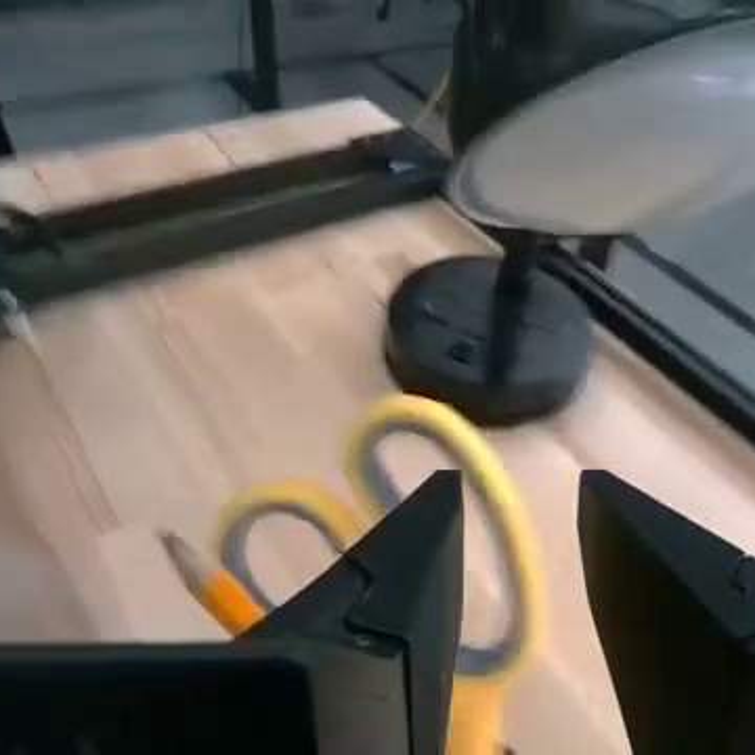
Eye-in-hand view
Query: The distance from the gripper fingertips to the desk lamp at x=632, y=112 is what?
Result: It's 163 mm.
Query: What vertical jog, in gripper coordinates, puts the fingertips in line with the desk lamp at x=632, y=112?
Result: Move 60 mm up.
